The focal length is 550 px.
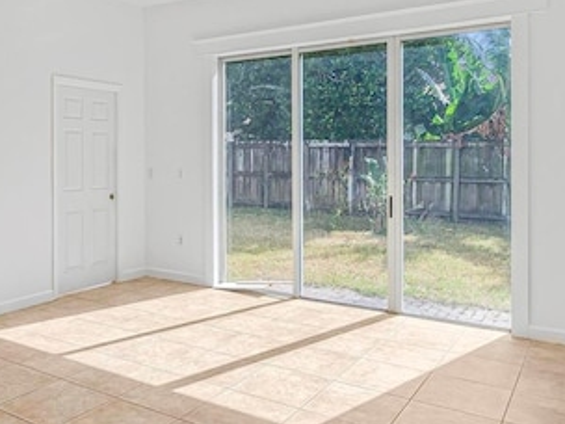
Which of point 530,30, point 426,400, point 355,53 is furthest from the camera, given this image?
point 355,53

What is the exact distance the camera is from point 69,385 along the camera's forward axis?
3173 millimetres

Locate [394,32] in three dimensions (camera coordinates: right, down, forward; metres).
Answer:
(0.90, -1.48, 4.56)

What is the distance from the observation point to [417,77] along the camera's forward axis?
4.62 metres

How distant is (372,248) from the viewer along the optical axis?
4943 millimetres

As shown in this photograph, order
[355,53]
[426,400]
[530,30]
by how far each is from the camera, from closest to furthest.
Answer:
1. [426,400]
2. [530,30]
3. [355,53]

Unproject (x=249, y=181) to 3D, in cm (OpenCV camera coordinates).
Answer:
(-35, -32, 552)

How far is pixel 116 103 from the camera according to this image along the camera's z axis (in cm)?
551

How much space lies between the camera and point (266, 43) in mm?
5093

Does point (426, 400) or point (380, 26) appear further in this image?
point (380, 26)

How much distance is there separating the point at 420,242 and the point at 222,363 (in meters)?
2.02

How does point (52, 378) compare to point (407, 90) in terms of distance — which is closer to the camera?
point (52, 378)

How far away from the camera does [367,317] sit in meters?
4.71

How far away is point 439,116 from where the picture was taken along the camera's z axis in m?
4.56

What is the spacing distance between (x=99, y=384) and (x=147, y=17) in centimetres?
405

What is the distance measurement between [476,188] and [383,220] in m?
0.78

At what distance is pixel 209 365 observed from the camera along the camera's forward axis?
3.57 meters

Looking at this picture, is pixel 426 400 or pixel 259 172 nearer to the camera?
pixel 426 400

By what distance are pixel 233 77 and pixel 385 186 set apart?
6.29ft

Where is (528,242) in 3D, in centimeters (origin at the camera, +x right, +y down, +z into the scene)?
(174, 20, 427)

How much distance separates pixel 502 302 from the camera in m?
4.52

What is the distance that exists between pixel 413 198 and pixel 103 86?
314cm

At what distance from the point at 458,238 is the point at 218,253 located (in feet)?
7.57
